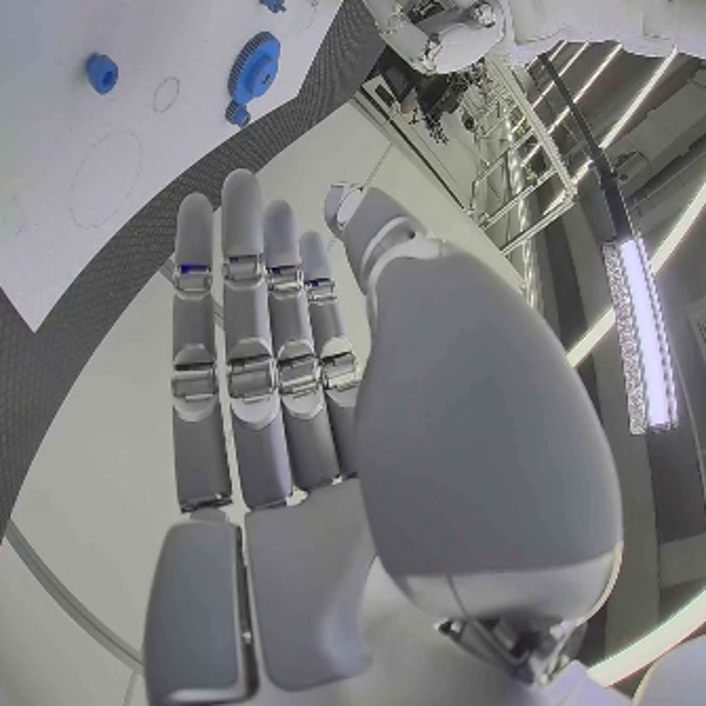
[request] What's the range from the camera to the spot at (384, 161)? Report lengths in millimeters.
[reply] 1323 mm
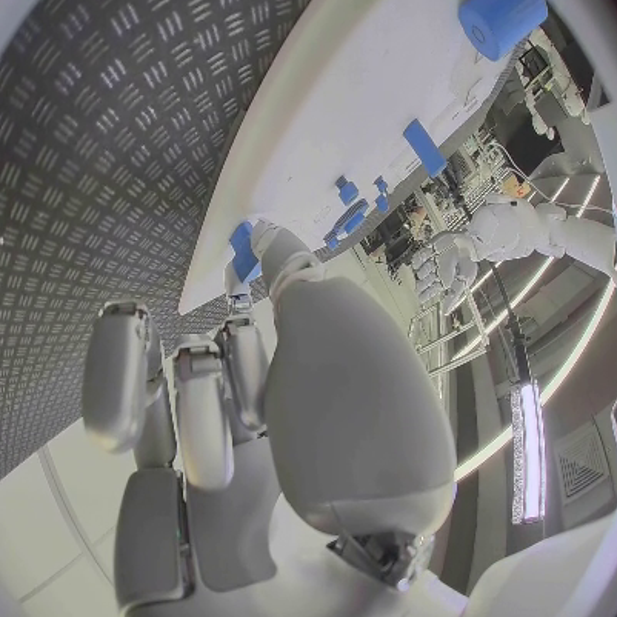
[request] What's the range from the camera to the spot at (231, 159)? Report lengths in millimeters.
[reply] 83 mm
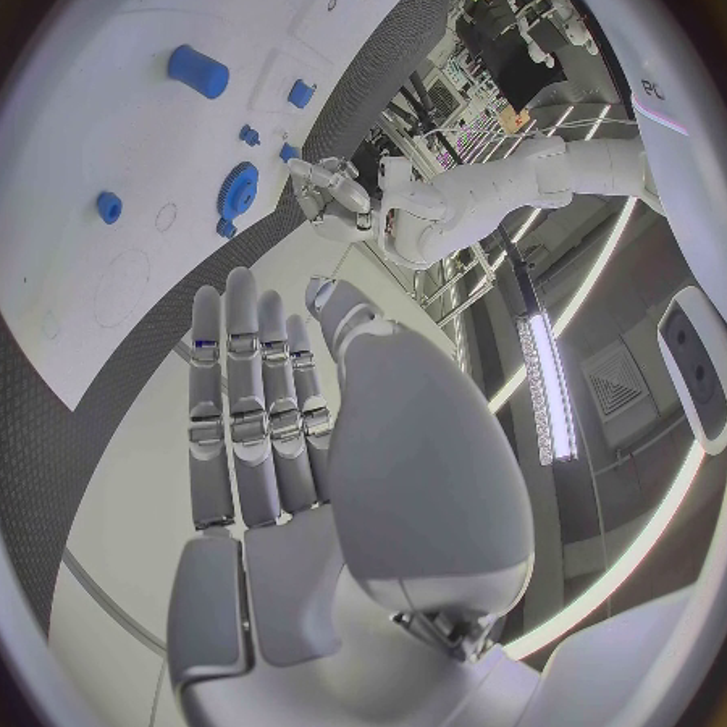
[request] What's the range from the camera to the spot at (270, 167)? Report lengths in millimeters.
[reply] 255 mm
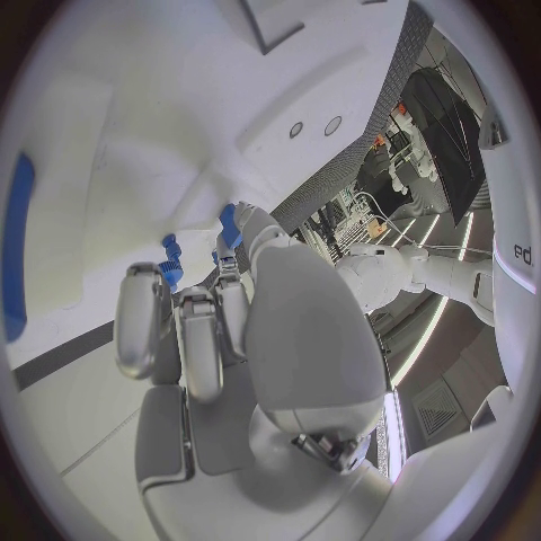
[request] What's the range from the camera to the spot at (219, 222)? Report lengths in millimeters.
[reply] 167 mm
